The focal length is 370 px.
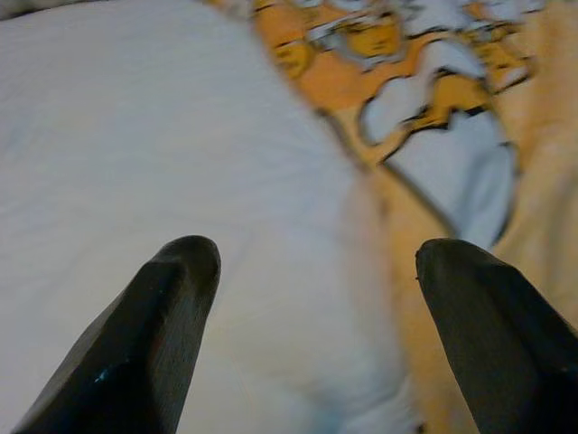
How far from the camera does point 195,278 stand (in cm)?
8.5

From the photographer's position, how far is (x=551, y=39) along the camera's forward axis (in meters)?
0.396

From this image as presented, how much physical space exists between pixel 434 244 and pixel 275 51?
485mm

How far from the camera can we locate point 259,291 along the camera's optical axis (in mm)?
245

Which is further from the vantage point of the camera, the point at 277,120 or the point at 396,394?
the point at 277,120

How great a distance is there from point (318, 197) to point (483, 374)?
0.767ft

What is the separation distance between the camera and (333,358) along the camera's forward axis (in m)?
0.225

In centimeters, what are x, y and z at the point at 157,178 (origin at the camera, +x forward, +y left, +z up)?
(33.7, 12.7, 4.0)

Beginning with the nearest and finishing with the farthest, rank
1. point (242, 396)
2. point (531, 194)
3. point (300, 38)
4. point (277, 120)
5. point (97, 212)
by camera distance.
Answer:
point (242, 396) → point (531, 194) → point (97, 212) → point (277, 120) → point (300, 38)

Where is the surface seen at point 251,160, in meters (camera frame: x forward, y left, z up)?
(0.343, 0.040, 0.057)

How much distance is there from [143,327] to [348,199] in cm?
24.6

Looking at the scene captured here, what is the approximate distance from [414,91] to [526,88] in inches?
4.56

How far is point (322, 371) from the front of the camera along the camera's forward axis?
0.728ft

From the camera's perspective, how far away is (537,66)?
36.5 cm

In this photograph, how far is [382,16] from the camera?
551 millimetres

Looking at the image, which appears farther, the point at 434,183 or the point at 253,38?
the point at 253,38

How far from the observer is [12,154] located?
39.1cm

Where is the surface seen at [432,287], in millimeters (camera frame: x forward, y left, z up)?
(98, -37, -18)

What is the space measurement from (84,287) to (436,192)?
25.0 cm

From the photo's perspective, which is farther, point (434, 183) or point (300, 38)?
point (300, 38)

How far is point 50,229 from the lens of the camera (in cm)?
29.8

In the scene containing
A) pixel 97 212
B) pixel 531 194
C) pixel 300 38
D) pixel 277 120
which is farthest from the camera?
pixel 300 38

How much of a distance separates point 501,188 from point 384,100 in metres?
0.152
